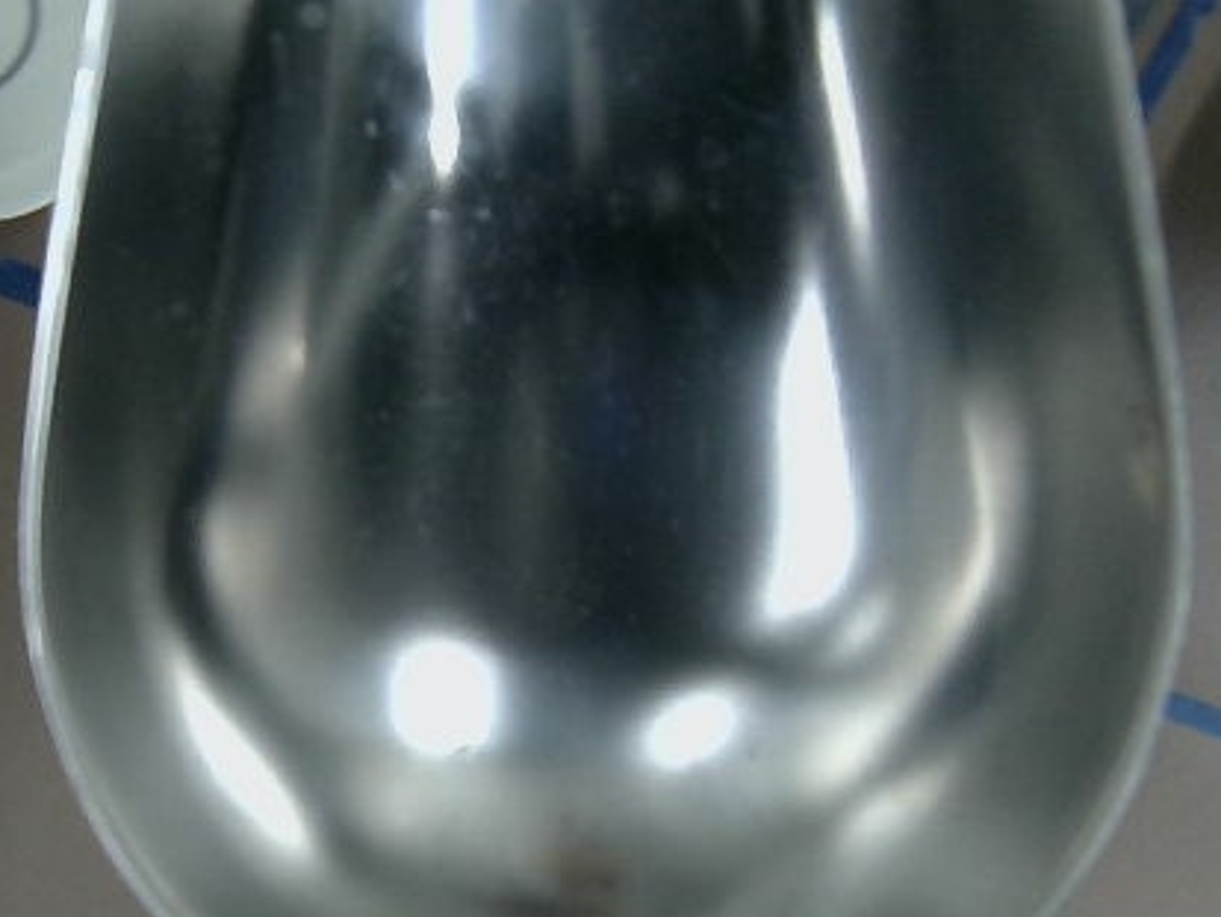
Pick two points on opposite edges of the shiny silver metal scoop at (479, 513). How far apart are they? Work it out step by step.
Real span ~ 12.0 cm
Edge pixels: (25, 513), (1181, 513)
Span in the image = 1181 - 25 = 1156 px
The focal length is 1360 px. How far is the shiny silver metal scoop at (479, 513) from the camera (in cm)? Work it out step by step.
Distance from the camera = focal length * real span / span in the image = 1360 * 12.0 / 1156 = 14.1 cm
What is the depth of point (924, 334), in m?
0.141
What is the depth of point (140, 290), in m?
0.139
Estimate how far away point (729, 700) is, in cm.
13.6
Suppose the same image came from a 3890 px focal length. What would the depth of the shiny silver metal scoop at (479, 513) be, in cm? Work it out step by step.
Distance from the camera = focal length * real span / span in the image = 3890 * 12.0 / 1156 = 40.4 cm
